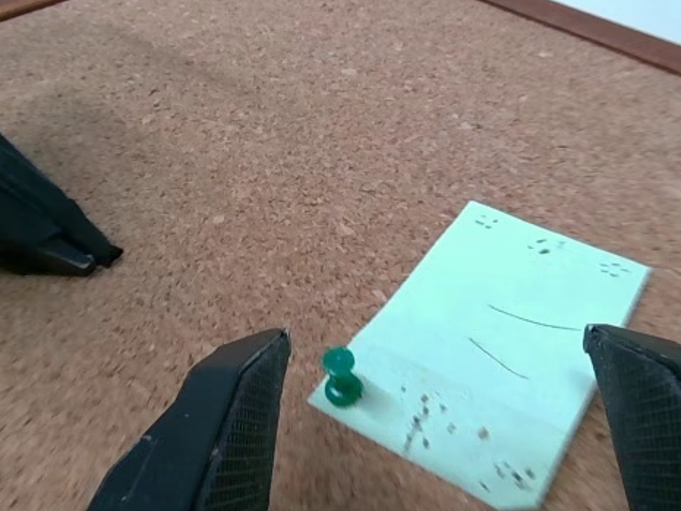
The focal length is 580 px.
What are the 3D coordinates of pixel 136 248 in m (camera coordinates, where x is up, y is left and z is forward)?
(0.002, 0.055, 0.158)

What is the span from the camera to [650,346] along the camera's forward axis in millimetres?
87

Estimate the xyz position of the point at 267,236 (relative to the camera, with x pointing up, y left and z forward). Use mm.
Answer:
(5, 20, 158)

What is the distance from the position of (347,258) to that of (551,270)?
0.172ft

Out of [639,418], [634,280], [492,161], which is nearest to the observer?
[639,418]

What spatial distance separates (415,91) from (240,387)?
15.4 cm

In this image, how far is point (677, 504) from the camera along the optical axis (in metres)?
0.07

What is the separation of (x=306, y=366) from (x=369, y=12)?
18.0cm

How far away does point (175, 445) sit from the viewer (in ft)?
0.22

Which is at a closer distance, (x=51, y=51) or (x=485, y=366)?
(x=485, y=366)

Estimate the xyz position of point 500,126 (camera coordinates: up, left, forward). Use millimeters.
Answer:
(42, -53, 188)

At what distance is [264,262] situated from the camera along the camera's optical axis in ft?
0.50

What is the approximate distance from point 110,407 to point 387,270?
0.235 feet

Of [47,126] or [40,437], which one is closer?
[40,437]

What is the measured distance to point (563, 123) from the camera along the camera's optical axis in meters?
0.19

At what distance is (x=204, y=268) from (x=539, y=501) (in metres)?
0.10

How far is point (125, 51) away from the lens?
0.24 metres

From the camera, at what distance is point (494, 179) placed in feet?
0.56

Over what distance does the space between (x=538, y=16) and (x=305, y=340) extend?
18.2 centimetres

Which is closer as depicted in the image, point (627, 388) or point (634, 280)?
point (627, 388)

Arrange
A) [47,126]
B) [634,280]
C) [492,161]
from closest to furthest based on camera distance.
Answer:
1. [634,280]
2. [492,161]
3. [47,126]

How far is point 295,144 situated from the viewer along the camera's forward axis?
187 mm

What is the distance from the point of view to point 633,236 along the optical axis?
14.9cm
